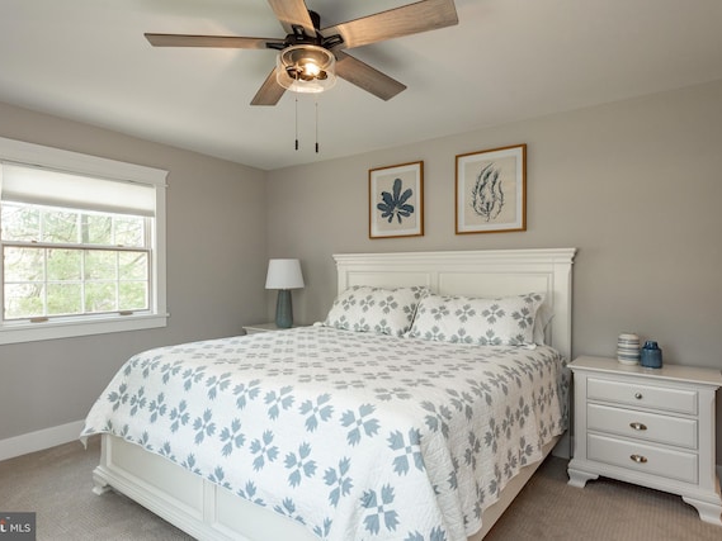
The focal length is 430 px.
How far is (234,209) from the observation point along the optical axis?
431cm

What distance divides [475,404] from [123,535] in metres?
1.75

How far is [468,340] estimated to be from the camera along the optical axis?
278cm

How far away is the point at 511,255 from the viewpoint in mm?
3121

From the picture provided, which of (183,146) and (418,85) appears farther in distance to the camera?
(183,146)

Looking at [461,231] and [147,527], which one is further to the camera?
[461,231]

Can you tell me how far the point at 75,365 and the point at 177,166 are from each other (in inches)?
72.1

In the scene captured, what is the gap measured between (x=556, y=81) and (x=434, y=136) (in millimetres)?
1131

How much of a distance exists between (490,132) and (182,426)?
2.87 meters

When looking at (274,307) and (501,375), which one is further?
(274,307)

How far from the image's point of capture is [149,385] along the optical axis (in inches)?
82.8

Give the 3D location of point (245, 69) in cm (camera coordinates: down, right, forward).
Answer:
(-110, -63, 231)

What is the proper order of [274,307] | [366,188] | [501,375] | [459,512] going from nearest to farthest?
[459,512]
[501,375]
[366,188]
[274,307]

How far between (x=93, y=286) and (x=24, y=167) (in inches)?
38.1

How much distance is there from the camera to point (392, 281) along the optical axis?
3732 mm

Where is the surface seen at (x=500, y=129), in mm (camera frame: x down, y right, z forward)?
(-1063, 1052, 3231)

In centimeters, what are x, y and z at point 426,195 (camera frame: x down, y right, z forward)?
(-63, 56, 362)

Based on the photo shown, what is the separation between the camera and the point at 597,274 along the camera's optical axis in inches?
113

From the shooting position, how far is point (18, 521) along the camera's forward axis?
205 centimetres

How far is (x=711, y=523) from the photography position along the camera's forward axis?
2.15 meters

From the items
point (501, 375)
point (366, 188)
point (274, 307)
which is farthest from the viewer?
point (274, 307)

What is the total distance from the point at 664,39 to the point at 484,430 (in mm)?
2024

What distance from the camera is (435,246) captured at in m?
3.58
